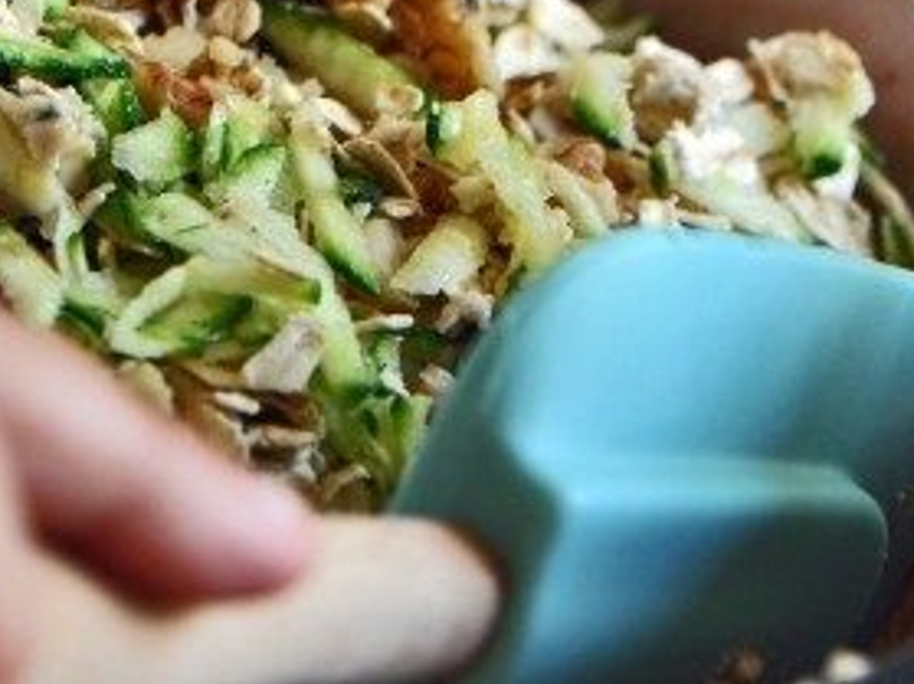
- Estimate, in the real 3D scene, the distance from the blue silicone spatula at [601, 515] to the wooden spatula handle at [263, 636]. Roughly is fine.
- 3 inches
